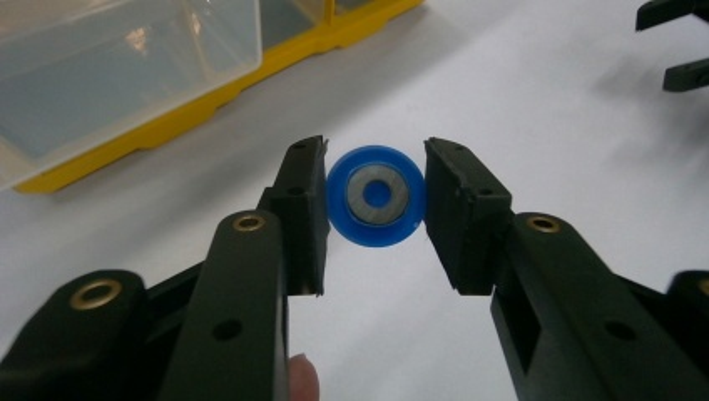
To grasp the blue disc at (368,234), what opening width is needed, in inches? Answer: 1.1 in.
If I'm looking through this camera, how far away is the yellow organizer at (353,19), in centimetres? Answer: 32.9 cm.
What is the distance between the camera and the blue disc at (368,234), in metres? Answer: 0.099 m.
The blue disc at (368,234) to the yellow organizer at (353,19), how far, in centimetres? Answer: 28.9 cm.
